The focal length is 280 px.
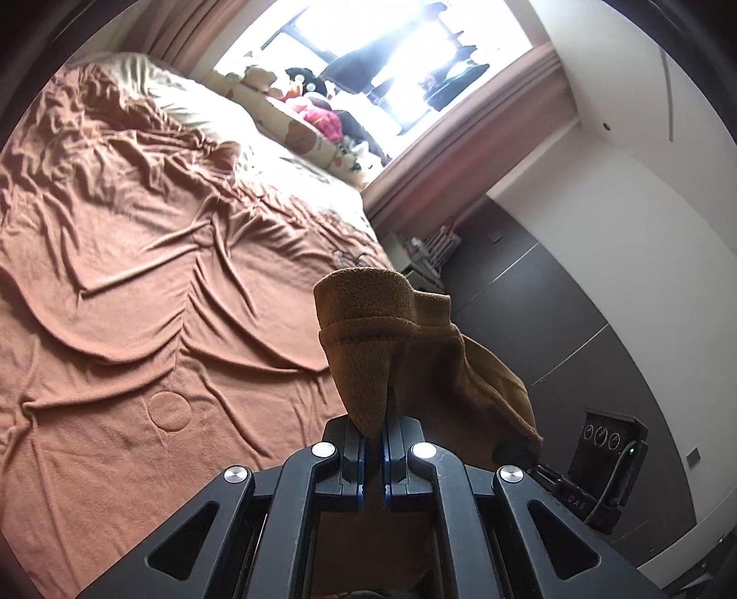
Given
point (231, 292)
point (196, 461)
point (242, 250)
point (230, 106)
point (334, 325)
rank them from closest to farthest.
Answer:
point (334, 325), point (196, 461), point (231, 292), point (242, 250), point (230, 106)

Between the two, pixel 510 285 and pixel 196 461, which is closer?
pixel 196 461

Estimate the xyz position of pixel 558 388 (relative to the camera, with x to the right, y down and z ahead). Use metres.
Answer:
(1.071, 0.392, 1.326)

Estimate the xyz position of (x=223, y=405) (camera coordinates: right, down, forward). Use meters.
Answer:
(-0.197, 0.116, 0.334)

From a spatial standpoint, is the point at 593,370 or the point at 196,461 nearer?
the point at 196,461

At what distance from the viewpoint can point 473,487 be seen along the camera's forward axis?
0.063m

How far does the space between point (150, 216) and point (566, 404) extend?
74.48 inches

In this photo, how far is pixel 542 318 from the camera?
4.875 ft

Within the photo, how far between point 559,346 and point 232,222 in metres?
1.672

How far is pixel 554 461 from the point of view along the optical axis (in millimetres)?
1202

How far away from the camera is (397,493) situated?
0.065 metres

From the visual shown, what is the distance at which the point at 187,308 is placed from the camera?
383 mm

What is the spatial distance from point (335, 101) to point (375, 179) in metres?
0.656

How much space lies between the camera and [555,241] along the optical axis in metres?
1.515

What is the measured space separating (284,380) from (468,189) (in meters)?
1.881

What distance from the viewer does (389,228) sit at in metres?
1.842

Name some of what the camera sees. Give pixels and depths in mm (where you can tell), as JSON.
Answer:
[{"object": "wrinkled rust-coloured blanket", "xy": [138, 286], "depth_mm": 325}, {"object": "dark wall panel", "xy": [553, 323], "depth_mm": 1436}, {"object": "small brown fleece garment", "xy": [392, 350]}]

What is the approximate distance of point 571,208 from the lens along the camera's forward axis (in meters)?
1.466
